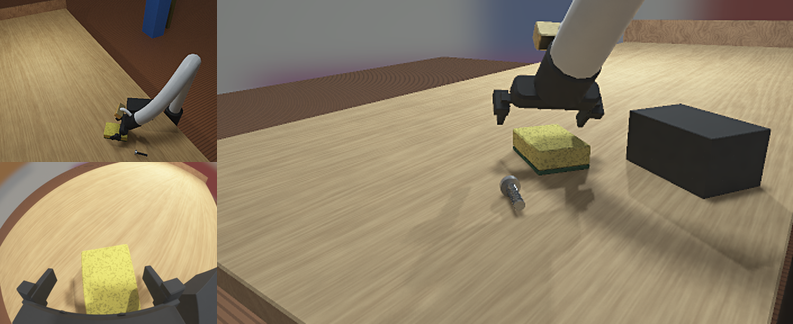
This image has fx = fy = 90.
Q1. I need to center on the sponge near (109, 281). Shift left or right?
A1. right

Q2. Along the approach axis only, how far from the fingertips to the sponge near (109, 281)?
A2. 8 mm

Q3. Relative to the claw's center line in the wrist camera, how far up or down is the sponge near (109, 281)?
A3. down: 17 mm

